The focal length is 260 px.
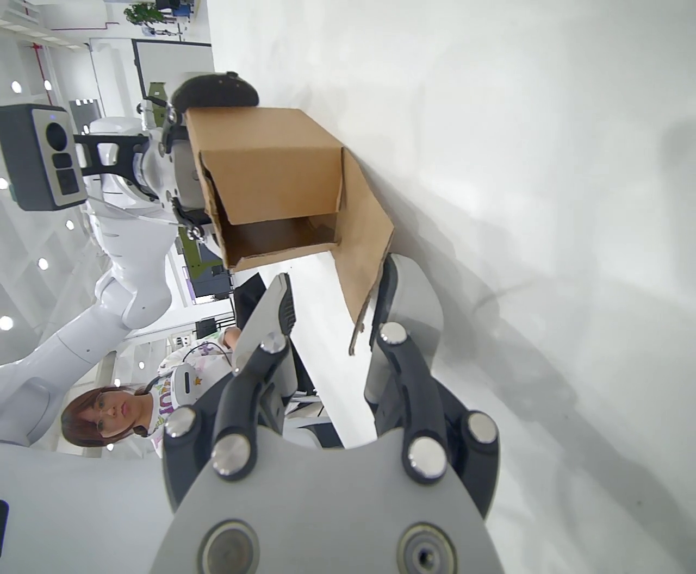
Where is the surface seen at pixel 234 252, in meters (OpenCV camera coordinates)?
(-0.068, -0.012, 0.159)

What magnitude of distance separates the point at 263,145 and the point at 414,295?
0.104 meters

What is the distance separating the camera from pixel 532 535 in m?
0.092

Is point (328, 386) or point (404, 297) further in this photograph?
point (328, 386)

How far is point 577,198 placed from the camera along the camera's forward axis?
0.060 metres

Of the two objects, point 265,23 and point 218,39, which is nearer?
point 265,23

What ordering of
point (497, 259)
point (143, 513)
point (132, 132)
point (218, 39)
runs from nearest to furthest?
point (497, 259) → point (132, 132) → point (143, 513) → point (218, 39)

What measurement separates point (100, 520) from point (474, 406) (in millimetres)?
485

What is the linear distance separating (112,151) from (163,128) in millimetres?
81

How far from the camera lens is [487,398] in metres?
0.100

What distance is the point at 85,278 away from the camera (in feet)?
16.374

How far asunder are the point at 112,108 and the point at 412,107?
7.131 meters

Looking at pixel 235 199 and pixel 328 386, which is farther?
pixel 328 386

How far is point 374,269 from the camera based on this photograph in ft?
0.380

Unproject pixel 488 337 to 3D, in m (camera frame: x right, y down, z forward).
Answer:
(0.054, 0.024, 0.094)

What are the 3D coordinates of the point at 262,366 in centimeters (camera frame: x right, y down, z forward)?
(-2.4, 2.8, 7.7)

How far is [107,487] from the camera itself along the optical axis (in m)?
0.319

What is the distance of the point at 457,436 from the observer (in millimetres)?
66

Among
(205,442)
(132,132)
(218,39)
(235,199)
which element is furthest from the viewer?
(218,39)

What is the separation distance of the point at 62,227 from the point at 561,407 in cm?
734.4

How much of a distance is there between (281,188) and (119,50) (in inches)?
272.45

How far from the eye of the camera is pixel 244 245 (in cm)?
16.4

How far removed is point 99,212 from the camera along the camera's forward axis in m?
0.290
